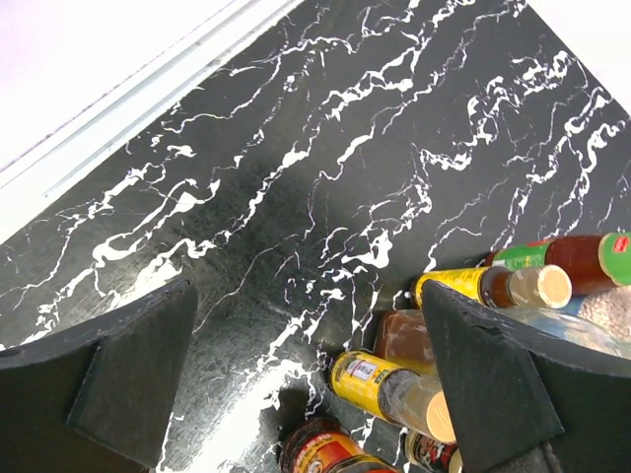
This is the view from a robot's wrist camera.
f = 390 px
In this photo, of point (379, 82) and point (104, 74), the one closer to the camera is point (104, 74).
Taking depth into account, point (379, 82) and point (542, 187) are 23 centimeters apart.
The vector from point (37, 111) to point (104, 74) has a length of 6 centimeters.
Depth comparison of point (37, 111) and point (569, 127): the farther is point (569, 127).
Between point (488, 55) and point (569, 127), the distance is 14 centimeters.
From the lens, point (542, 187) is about 46 centimeters away.
